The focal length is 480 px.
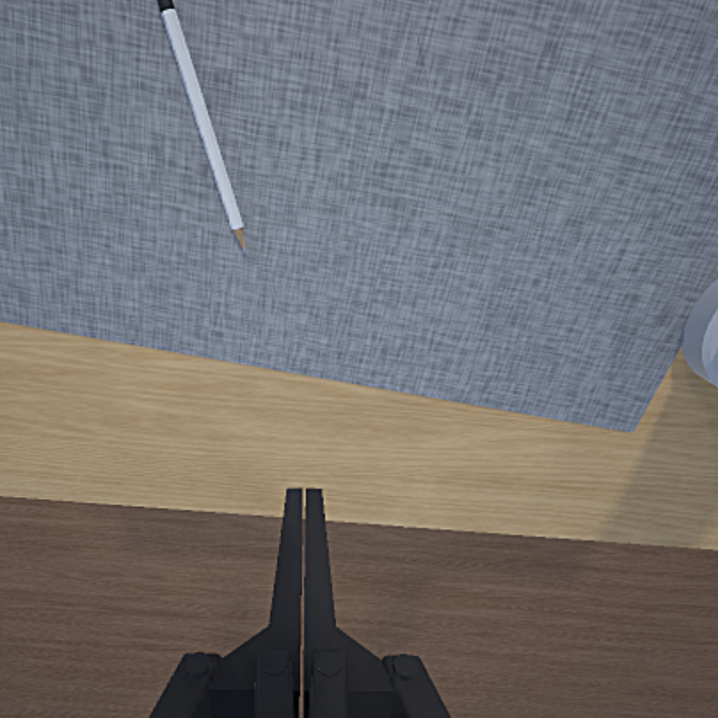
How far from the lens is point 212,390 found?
1.065 feet

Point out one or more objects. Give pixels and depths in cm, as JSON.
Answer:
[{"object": "pencil", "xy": [198, 103], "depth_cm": 25.0}]

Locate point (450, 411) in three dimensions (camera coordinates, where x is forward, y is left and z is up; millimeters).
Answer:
(344, -61, -37)

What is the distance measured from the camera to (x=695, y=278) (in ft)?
1.038

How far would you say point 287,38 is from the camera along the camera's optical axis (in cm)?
24.8

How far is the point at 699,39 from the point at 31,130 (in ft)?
1.154

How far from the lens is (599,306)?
31.9 centimetres

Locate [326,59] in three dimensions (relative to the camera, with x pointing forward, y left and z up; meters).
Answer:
(0.254, 0.019, 0.154)

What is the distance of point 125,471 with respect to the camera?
346mm

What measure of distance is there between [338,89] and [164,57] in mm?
92

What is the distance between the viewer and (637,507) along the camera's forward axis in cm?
38.8

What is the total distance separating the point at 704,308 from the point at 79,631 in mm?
1616

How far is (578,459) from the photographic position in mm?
367

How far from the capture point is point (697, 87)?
27.5 cm
